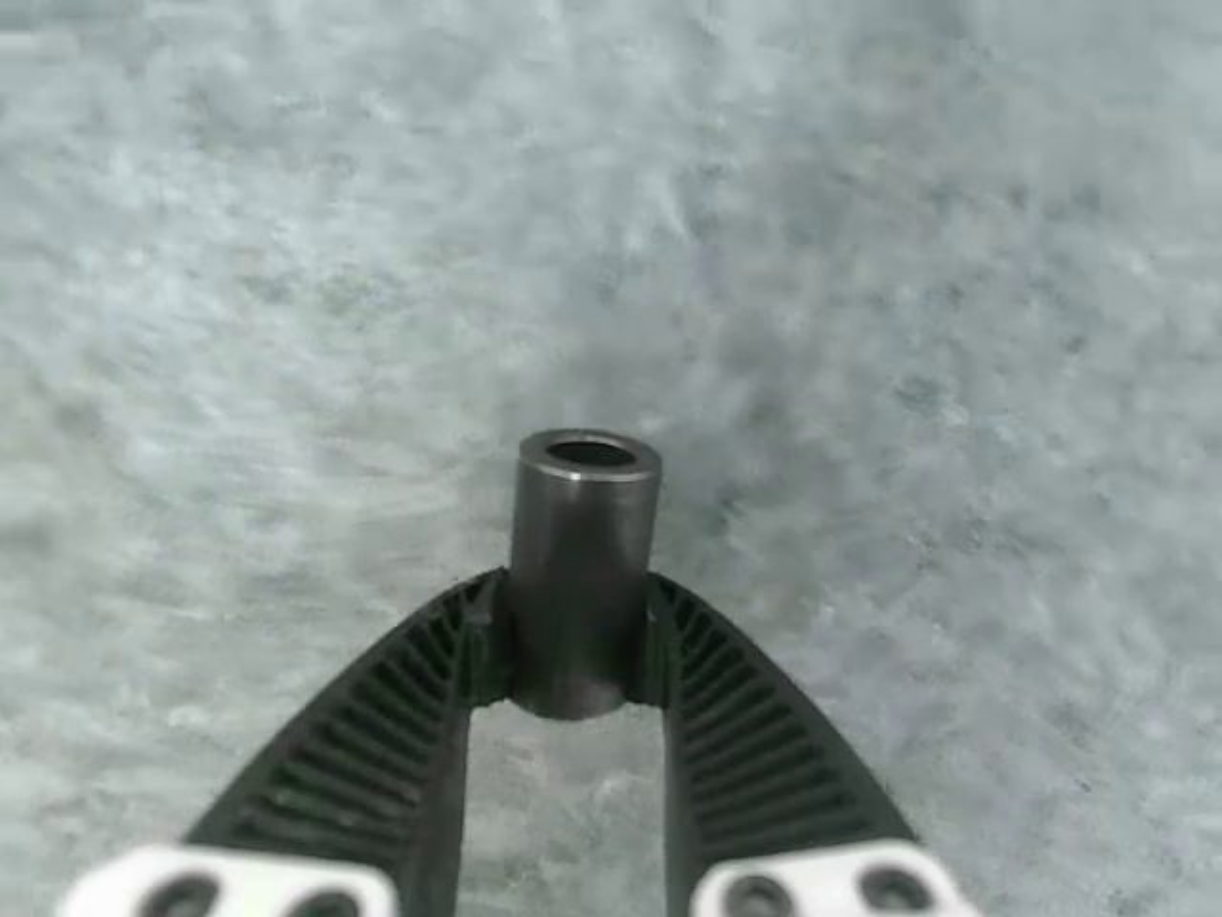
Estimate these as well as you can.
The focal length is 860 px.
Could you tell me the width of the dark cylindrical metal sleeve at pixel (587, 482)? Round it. around 2 centimeters
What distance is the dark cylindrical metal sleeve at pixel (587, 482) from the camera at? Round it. around 11 centimeters
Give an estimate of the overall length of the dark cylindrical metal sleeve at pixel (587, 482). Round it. around 4 centimeters
